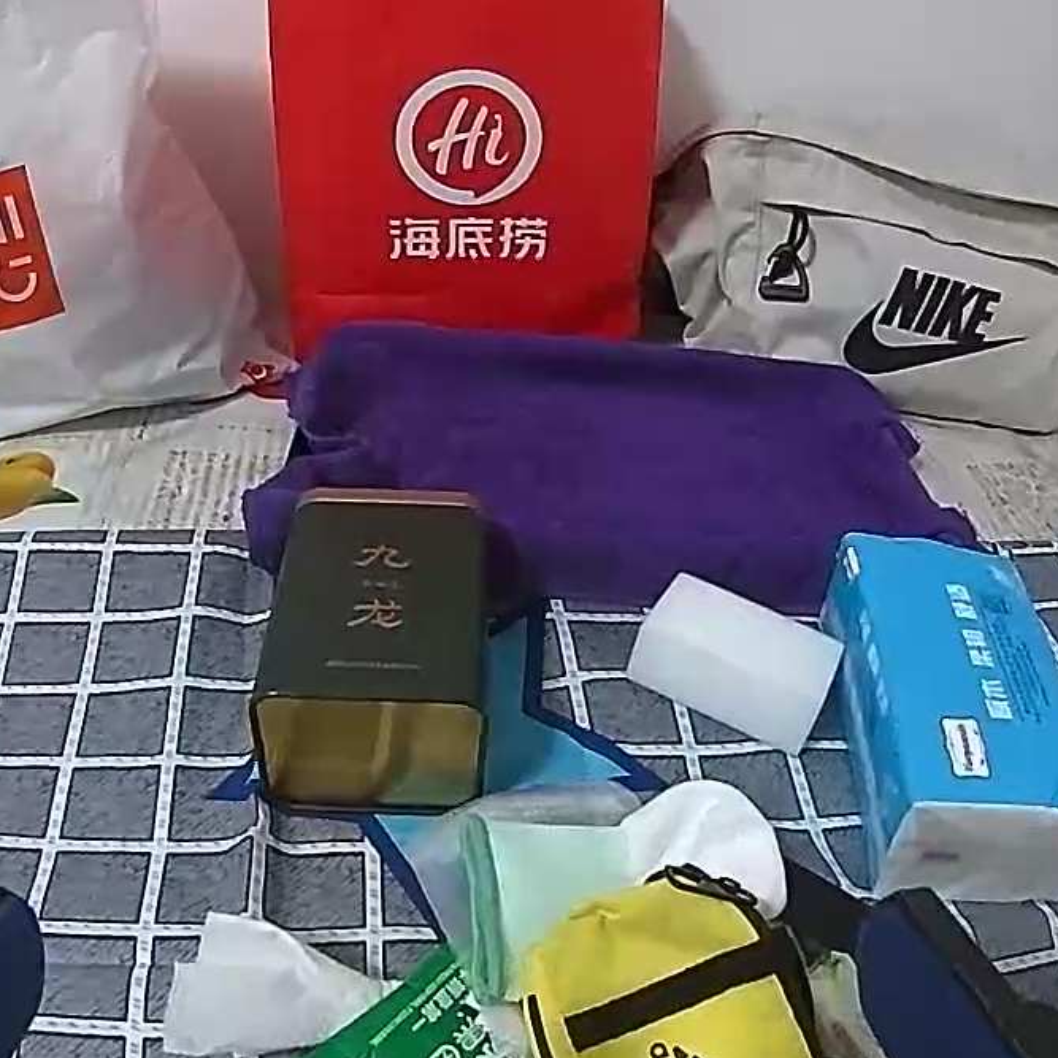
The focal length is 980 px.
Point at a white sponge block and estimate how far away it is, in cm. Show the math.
Location: (732, 668)
Edge pixels: (645, 618), (825, 704)
Apparent size = √((825 − 645)² + (704 − 618)²) = 199 px
True size ≈ 8.1 cm
Distance from the camera = focal length × true size / apparent size = 980 × 8.1 / 199 = 39.9 cm
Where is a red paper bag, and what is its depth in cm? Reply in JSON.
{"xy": [470, 137], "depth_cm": 52.1}
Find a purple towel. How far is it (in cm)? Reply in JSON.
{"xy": [597, 446], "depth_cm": 54.5}
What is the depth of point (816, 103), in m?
0.64
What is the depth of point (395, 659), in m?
0.33
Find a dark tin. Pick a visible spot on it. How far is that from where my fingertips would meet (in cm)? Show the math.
Where the fingertips would meet: pixel (450, 871), depth ≈ 13.1 cm
Dark tin: pixel (375, 652), depth ≈ 33.3 cm
Ahead = object depth − fingertip depth = 33.3 − 13.1 = 20.2 cm
Right of the fingertips ≈ -2.6 cm
Down from the fingertips ≈ -2.3 cm
Straight-line distance = √(ahead² + right² + down²) = √(20.2² + (-2.6)² + (-2.3)²) = 20.5 cm
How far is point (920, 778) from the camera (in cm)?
30.2
